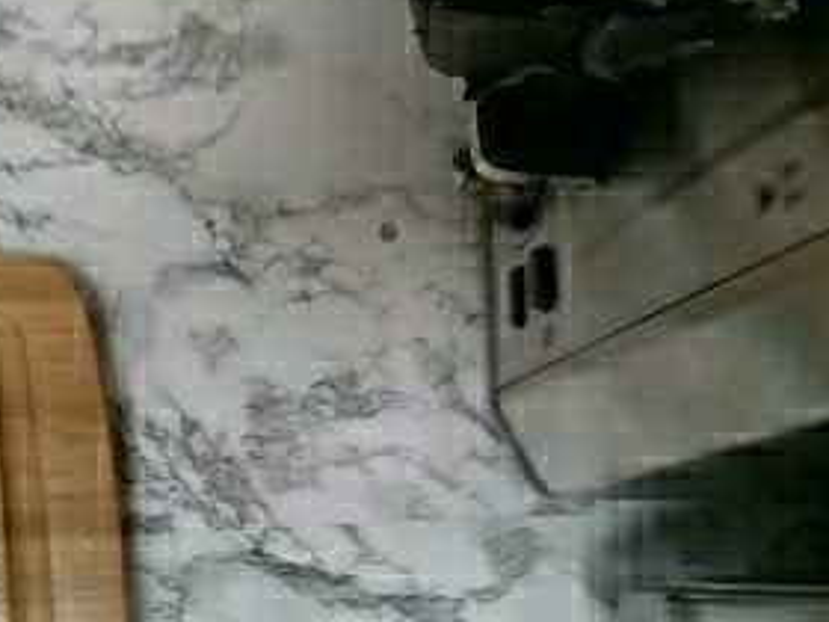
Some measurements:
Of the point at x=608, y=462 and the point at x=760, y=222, the point at x=608, y=462 is lower.
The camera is 10.1 inches above the counter.
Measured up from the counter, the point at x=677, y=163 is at 4.7 inches.
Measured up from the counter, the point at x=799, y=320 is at 5.4 inches.
